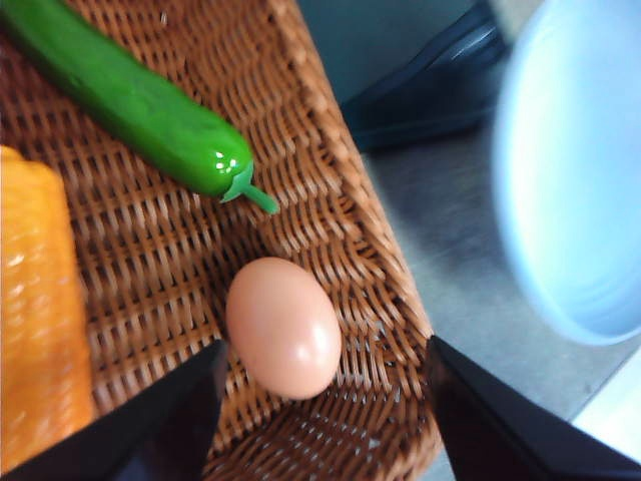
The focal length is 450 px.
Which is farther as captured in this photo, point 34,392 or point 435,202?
point 435,202

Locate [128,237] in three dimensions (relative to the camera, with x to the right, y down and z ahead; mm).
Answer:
(-85, -1, 190)

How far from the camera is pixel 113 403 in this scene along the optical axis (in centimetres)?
17.4

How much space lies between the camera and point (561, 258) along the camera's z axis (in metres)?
0.291

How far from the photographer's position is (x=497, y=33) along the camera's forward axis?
1.271 ft

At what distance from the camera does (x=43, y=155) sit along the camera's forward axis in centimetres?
18.0

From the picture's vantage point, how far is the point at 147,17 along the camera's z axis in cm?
22.1

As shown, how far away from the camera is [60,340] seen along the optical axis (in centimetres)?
13.7

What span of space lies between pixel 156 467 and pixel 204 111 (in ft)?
0.460

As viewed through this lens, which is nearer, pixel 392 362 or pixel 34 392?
pixel 34 392

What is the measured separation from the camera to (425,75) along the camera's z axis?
1.064ft

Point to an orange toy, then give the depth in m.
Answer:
[35,322], 0.132 m

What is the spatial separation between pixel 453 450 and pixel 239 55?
0.591ft

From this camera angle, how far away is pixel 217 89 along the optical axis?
216 millimetres

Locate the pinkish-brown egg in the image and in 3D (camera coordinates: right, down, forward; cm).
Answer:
(282,328), at (-2.0, 3.4, 17.6)

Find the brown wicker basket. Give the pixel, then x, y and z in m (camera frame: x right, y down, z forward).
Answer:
[342,191], at (0.004, -0.021, 0.198)

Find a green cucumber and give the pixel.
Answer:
[130,96]

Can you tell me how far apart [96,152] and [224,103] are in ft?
0.197

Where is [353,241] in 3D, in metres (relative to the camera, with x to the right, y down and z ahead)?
(0.009, 0.001, 0.199)

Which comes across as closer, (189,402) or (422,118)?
(189,402)

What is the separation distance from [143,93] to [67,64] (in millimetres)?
29
